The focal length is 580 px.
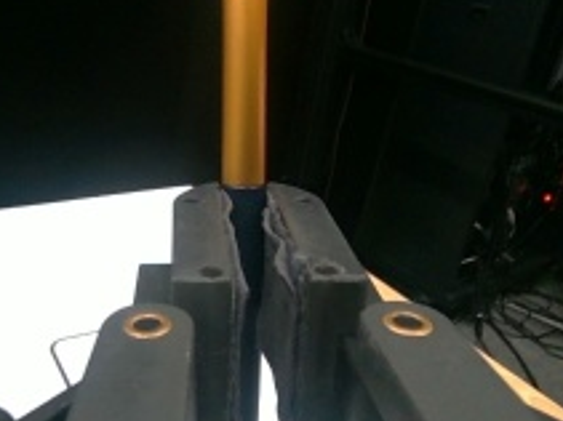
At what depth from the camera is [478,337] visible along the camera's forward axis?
178.0cm

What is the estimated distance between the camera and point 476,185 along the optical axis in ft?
5.437

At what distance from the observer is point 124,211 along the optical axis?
0.622 meters

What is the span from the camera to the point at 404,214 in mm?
1792

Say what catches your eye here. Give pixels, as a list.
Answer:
- brush [244, 78]

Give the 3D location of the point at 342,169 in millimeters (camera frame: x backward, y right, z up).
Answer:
(-1701, 169, 119)

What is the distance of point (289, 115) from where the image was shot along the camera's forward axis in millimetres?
1590

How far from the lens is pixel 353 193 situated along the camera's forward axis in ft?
5.680

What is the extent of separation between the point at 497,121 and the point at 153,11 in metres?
0.919

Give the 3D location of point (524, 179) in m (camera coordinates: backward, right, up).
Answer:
(-1.945, 0.749, 0.098)

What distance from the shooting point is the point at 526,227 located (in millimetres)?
2010

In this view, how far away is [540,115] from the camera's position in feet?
3.766

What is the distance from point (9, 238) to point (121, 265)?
0.115 meters

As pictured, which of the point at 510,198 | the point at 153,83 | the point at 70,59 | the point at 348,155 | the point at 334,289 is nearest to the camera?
the point at 334,289

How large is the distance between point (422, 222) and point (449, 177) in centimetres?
15.7

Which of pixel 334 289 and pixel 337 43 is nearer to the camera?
pixel 334 289

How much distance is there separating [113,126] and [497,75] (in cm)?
94.4

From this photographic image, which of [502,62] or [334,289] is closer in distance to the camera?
[334,289]
